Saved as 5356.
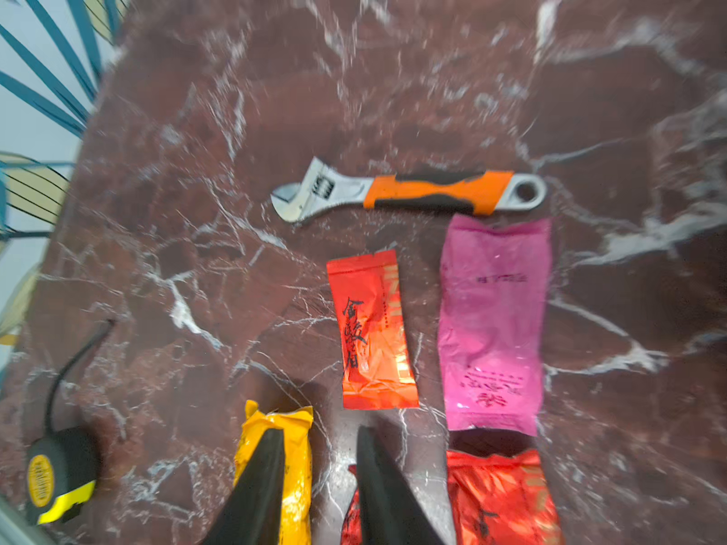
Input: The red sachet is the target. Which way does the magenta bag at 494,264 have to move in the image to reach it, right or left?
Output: left
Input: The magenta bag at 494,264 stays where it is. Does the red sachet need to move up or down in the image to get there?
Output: up
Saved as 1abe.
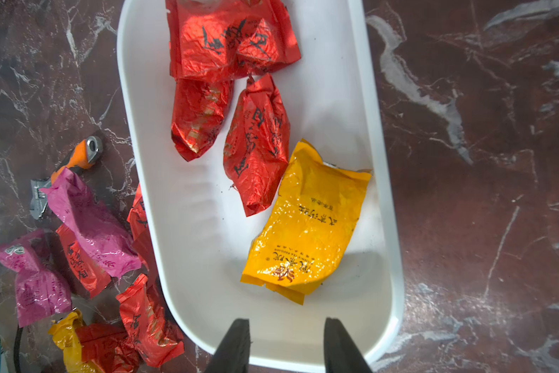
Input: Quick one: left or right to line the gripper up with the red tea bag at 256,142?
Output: left
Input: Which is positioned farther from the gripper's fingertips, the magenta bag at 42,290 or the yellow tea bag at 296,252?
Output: magenta bag
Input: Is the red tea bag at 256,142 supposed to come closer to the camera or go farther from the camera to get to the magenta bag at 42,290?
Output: farther
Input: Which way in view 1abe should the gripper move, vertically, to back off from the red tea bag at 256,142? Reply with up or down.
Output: down
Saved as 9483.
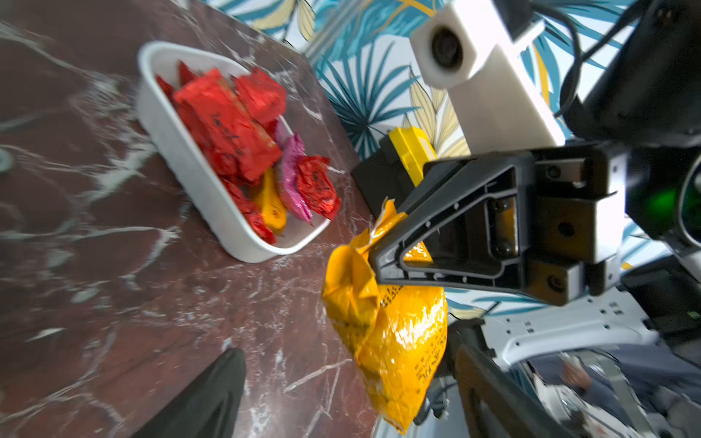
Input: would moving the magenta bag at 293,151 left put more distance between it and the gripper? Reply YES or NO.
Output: YES
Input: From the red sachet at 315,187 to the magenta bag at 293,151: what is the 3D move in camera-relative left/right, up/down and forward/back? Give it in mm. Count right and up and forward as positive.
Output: (-26, 42, -19)
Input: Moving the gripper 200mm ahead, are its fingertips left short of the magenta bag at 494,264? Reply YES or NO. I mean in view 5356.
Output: NO
